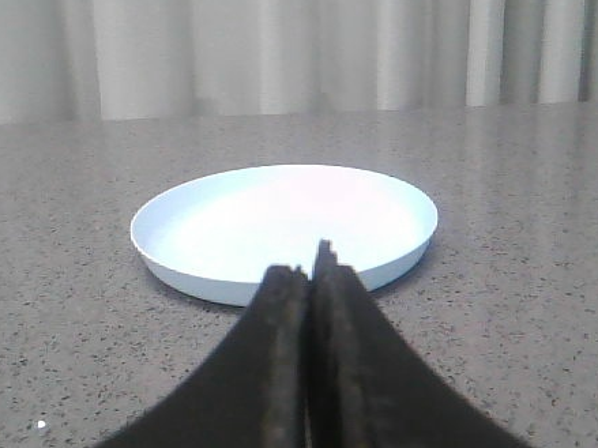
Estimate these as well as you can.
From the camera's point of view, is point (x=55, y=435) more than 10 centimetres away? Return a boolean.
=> true
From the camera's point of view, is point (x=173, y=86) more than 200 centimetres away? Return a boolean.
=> false
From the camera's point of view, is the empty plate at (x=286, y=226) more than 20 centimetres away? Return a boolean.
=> true
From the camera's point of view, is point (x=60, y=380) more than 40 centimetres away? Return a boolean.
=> false
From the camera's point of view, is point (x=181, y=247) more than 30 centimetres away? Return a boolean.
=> true
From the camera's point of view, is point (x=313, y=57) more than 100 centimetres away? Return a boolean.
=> false
